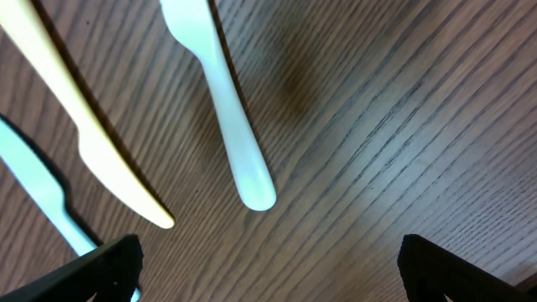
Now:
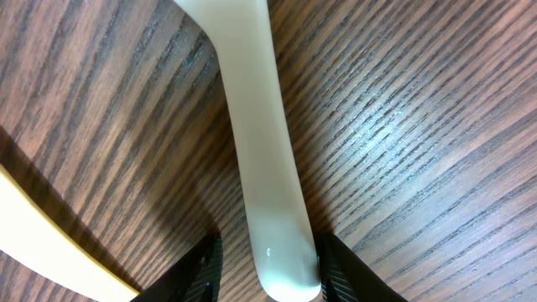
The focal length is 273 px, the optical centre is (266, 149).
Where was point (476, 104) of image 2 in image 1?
[333, 80]
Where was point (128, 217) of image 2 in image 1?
[161, 159]
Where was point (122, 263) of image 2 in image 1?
[158, 192]
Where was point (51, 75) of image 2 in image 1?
[126, 82]
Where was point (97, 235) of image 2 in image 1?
[145, 172]
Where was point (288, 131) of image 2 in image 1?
[239, 102]
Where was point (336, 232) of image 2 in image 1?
[278, 163]
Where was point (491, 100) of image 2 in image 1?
[340, 77]
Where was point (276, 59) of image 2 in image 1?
[228, 66]
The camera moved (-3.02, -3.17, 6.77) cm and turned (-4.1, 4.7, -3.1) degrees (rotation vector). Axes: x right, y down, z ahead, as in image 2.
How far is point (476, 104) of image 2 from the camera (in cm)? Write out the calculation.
In image 1: (333, 80)
Lens distortion: small
Without the rotation = (333, 80) rotated by (4.1, -4.7, 3.1) degrees = (315, 63)
Shift in x = 315 - 476 = -161 px
Pixels from centre = 315 - 266 = 49 px
Depth = (focal length · move right - pixels from centre · move ahead) / shift = (273 · (-3.02) - 49 · 6.77) / (-161) = (-824.46 - 331.73) / (-161) = -1156.19 / (-161) = 7.2 cm
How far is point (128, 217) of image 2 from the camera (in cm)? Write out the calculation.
In image 1: (161, 159)
Lens distortion: small
Without the rotation = (161, 159) rotated by (4.1, -4.7, 3.1) degrees = (134, 133)
Shift in y = 133 - 217 = -84 px
Pixels from centre = 133 - 149 = -16 px
Depth = (focal length · move down - pixels from centre · move ahead) / shift = (273 · (-3.17) - (-16) · 6.77) / (-84) = (-865.41 - (-108.32)) / (-84) = -757.09 / (-84) = 9.0 cm
